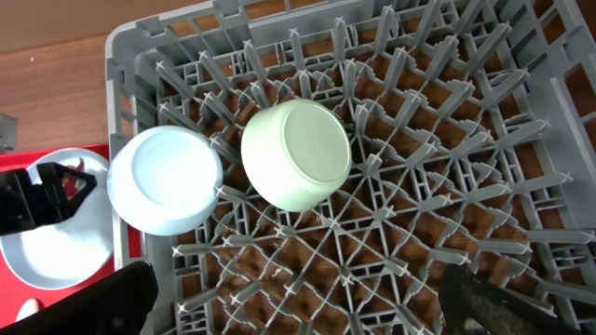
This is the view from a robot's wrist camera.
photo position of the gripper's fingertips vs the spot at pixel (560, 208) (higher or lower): lower
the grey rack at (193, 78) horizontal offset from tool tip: left by 0.145 m
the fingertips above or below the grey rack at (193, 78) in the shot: below
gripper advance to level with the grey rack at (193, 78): 0.363 m
